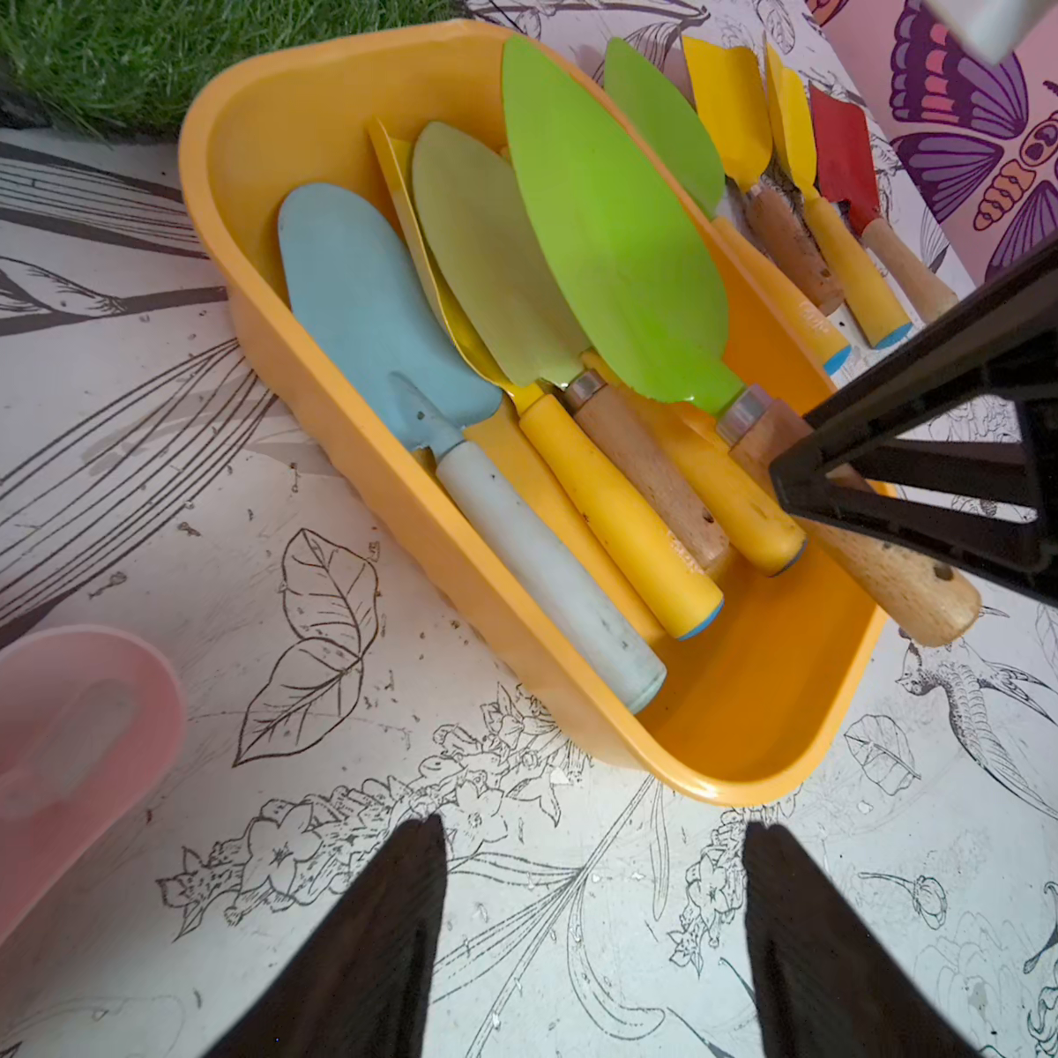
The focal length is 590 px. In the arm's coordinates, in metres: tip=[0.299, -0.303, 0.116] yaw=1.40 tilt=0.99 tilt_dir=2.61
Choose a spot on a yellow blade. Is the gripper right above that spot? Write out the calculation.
Yellow blade: at (723, 68)
Where the gripper would land: (435, 836)
Error right in the image ≈ 0.129 m
Error up in the image ≈ 0.406 m
Image right, in the arm's axes = (cos(yaw), sin(yaw)) = (cos(1.40), sin(1.40)) = (0.170, 0.985)
Image up, in the arm's axes = (-sin(yaw), cos(yaw)) = (-0.985, 0.170)
Move = error right · image right + error up · image up = 0.129 · (0.170, 0.985) + 0.406 · (-0.985, 0.170) = (-0.378, 0.196) m
New position = tip + move = (0.299, -0.303) + (-0.378, 0.196) = (-0.079, -0.107) m
Distance to move = √((-0.378)² + 0.196²) = 0.426 m
Lined up (within 0.02 m)? 0.426 ≥ 0.02, so no
